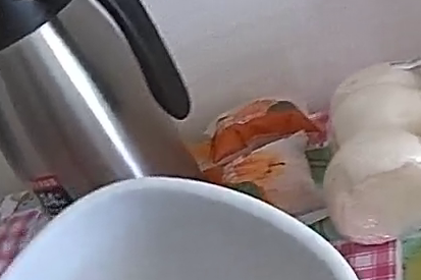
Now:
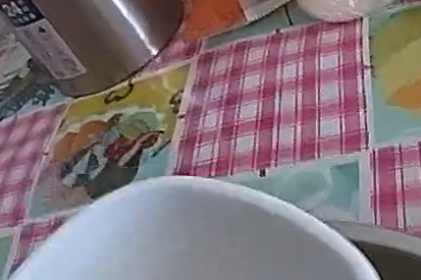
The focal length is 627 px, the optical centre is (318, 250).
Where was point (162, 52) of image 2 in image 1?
hidden
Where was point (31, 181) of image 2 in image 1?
out of view
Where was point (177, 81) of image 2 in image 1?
out of view
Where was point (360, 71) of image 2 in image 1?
out of view
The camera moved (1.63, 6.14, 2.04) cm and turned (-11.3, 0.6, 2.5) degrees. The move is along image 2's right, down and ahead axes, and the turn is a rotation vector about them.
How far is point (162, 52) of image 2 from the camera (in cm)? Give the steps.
In image 1: hidden, so can't triangulate
Depth ≈ 45.1 cm
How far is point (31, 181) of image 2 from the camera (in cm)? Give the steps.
In image 1: out of view, so can't triangulate
Depth ≈ 41.6 cm
